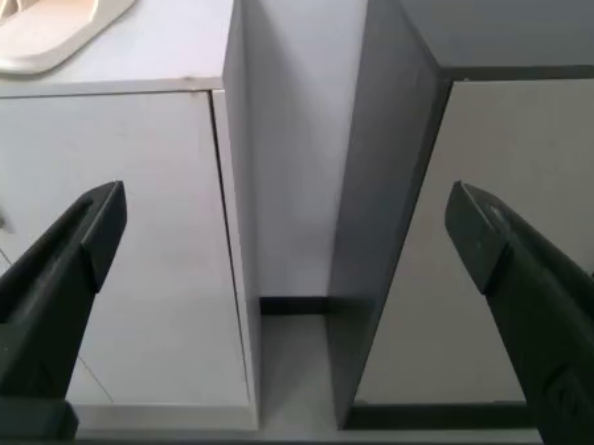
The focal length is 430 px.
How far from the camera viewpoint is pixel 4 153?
41.0 centimetres

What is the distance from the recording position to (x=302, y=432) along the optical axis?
880 millimetres

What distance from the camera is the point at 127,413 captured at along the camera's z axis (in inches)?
34.18

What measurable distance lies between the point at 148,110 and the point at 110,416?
2.409ft

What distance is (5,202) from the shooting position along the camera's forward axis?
0.468m

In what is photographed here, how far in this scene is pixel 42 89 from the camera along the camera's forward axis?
35.7 centimetres

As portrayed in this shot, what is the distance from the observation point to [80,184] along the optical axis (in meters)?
0.447

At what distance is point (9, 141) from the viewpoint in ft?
1.311

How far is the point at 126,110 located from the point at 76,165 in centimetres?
9.6

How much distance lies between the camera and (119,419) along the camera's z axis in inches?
33.86

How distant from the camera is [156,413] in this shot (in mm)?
874

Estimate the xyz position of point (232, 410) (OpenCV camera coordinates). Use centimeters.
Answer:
(-13.6, 39.1, 89.9)

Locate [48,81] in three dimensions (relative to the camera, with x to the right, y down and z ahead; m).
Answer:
(-0.213, -0.122, 0.354)

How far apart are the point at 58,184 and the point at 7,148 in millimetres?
61

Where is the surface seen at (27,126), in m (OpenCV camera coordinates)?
(-0.252, -0.090, 0.385)
